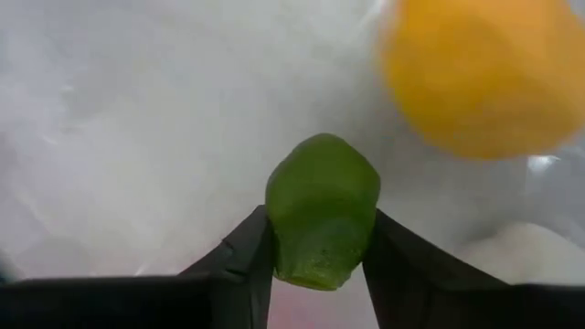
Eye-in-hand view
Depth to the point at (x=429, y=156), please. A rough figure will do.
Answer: 12 centimeters
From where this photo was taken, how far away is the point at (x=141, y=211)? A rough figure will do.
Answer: 18 centimeters
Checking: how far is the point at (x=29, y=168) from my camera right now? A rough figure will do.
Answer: 20 centimeters
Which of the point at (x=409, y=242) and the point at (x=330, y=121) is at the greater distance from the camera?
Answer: the point at (x=330, y=121)
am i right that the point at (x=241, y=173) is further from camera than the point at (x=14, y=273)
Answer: no
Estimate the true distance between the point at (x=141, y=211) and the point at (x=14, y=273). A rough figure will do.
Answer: 15 centimeters
